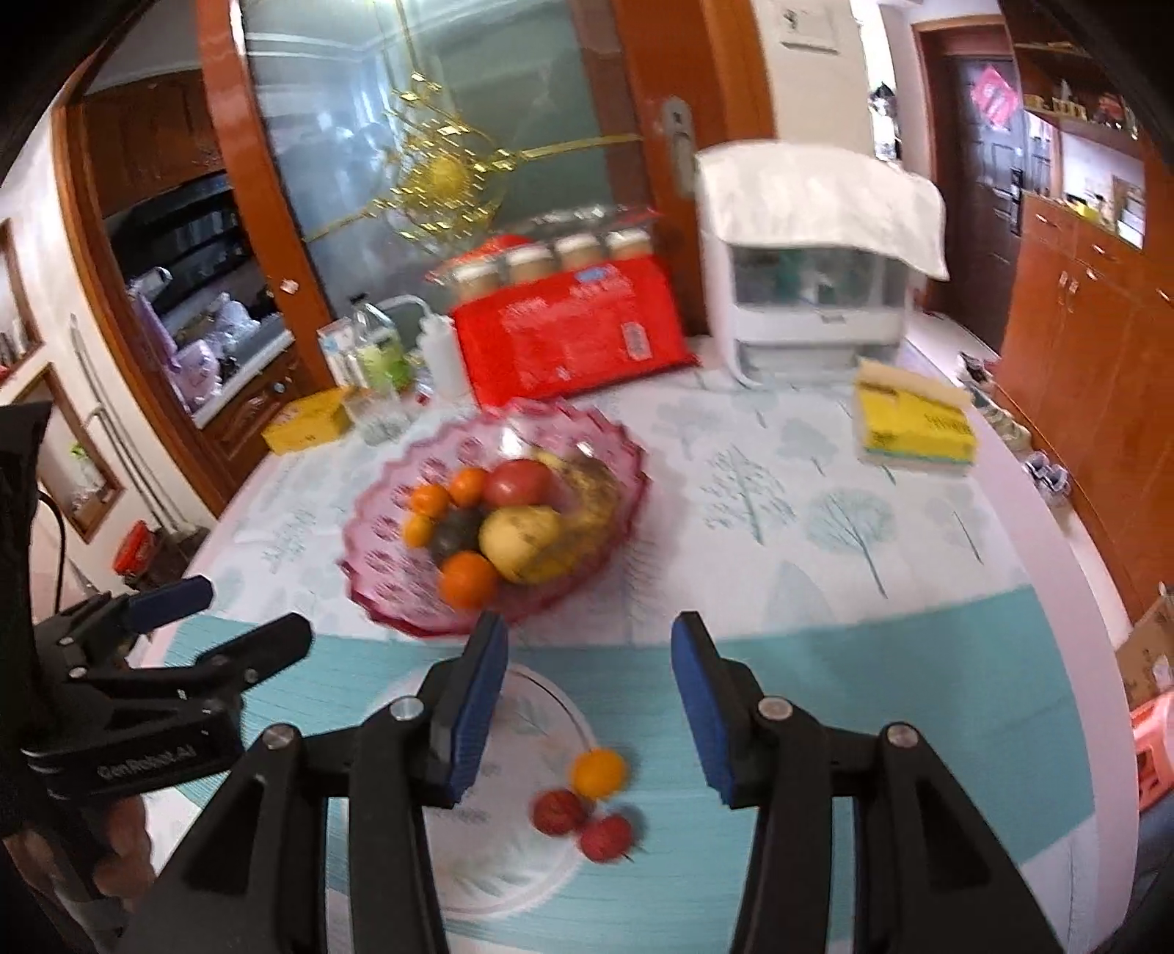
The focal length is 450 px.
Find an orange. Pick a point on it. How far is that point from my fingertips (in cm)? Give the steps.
Where the fingertips would meet: pixel (592, 628), depth: about 12.9 cm
Orange: pixel (467, 584), depth: about 32.2 cm
Forward = object depth - fingertip depth = 32.2 - 12.9 = 19.3 cm
Right of the fingertips: about -9.2 cm
Down from the fingertips: about 2.3 cm
Straight-line distance = sqrt(forward^2 + right^2 + down^2) = sqrt(19.3^2 + (-9.2)^2 + 2.3^2) = 21.5 cm
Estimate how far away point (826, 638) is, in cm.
28.9
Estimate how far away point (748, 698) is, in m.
0.081
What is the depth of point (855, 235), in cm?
33.8
